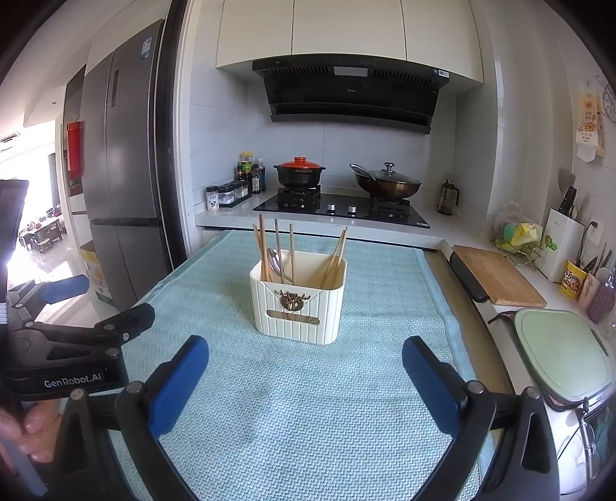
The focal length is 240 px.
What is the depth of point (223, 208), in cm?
103.8
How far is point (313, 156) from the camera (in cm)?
128.9
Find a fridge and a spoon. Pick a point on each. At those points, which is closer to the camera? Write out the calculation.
Fridge: pixel (123, 190), depth ~ 91.7 cm
Spoon: pixel (274, 261), depth ~ 47.4 cm
Depths: 47.4 < 91.7
Closer to the camera: spoon
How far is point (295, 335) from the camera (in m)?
0.428
